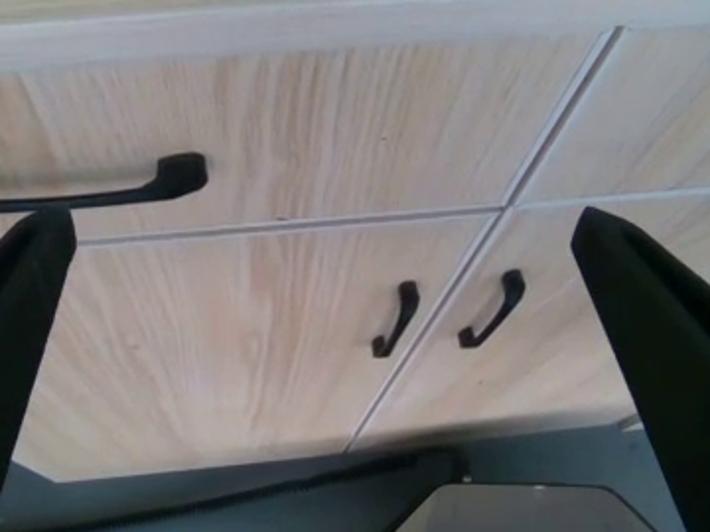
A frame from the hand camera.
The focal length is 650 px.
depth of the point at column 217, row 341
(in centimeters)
48.6 cm
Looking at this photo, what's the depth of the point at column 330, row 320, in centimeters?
47.8 cm
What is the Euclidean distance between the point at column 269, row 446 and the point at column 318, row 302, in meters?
0.489 m
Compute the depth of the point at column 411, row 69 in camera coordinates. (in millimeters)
250 mm
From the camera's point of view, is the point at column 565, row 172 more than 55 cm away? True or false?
false
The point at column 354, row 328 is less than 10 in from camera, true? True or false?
false
